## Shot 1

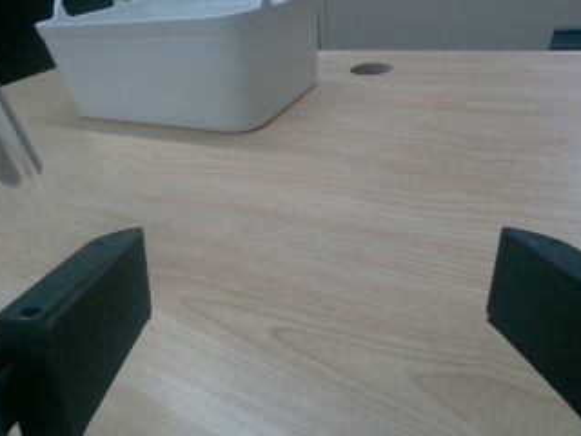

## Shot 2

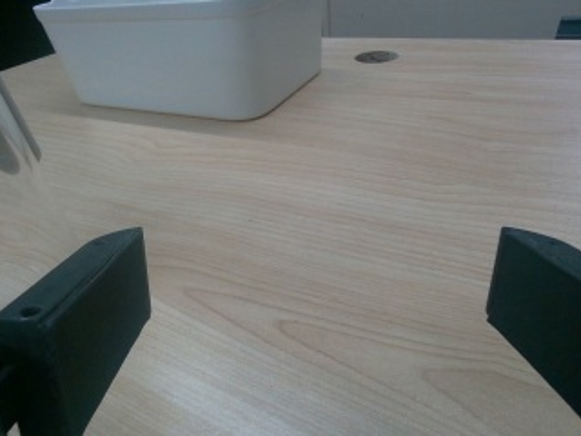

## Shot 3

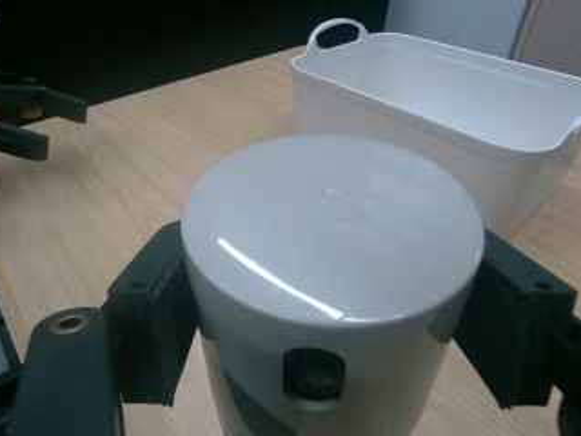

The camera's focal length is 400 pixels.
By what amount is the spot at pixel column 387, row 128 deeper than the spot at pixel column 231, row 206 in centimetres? In this image, the spot at pixel column 387, row 128 is behind the spot at pixel column 231, row 206 by roughly 25.0cm.
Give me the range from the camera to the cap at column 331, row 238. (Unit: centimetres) In camera coordinates, the cap at column 331, row 238 has a depth of 7.0cm.
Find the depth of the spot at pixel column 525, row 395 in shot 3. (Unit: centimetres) The depth of the spot at pixel column 525, row 395 in shot 3 is 7.2cm.
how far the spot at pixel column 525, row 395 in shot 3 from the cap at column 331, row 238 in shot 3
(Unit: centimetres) A straight line from the spot at pixel column 525, row 395 in shot 3 to the cap at column 331, row 238 in shot 3 would be 4.6cm long.
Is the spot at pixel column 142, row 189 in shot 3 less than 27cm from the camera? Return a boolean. false
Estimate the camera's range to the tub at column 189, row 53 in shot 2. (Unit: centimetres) The tub at column 189, row 53 in shot 2 sits 31.1cm from the camera.
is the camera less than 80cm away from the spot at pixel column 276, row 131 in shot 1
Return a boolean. true
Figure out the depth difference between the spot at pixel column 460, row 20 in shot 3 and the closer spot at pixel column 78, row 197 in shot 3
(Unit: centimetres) The front-to-back separation from the spot at pixel column 78, row 197 in shot 3 back to the spot at pixel column 460, row 20 in shot 3 is 112.0cm.
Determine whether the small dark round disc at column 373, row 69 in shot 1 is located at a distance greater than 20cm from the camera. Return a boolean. true
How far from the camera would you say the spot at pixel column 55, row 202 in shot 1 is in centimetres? By my estimate, the spot at pixel column 55, row 202 in shot 1 is 28.0cm from the camera.
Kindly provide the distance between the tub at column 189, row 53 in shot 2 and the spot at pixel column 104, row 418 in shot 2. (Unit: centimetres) Between the tub at column 189, row 53 in shot 2 and the spot at pixel column 104, row 418 in shot 2, the distance is 26.6cm.
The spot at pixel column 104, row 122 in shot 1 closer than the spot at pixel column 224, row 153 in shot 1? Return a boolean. false
